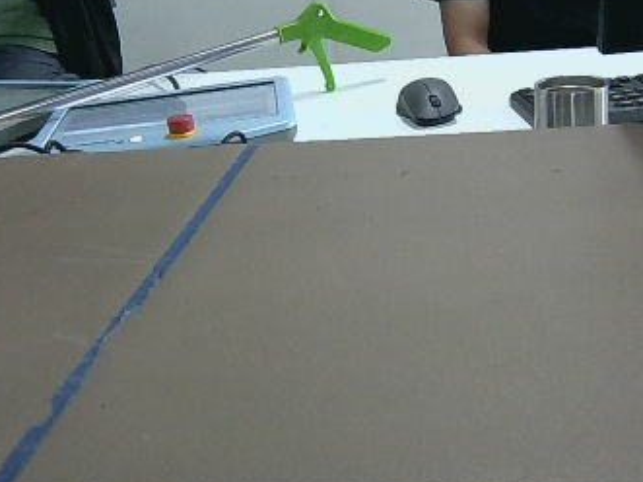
Is the point at column 560, row 393 or is the point at column 405, row 247 the farther one from the camera?
=> point at column 405, row 247
what is distance of the point at column 517, row 115 to the camera
Give it in cm.
=> 101.6
How far does the camera sit from the point at column 346, row 414 in cm?
=> 35.9
How much distance separates the camera from the point at column 92, row 234 in cm?
=> 56.5
I need the actual distance from the point at column 405, row 247 to the point at column 560, row 393, not the on-screen one. Give it in cm.
=> 15.9
Judge whether the point at column 393, row 228 lies more than 100 cm away from the camera.
=> no
